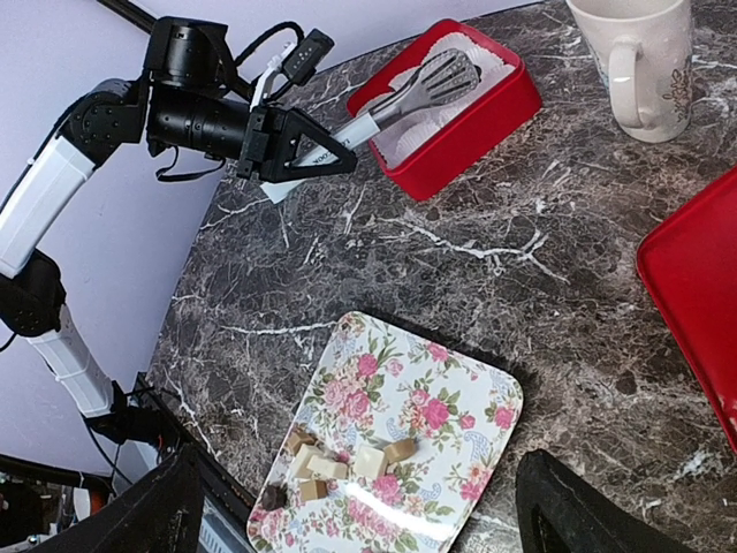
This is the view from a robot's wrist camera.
- If this image were displayed normally, would the cream mug at pixel (638, 39) show up on the left or right half?
= right
- Suppose the planner flips the frame vertically. Which side, right or left, holds the cream mug at pixel (638, 39)?
= right
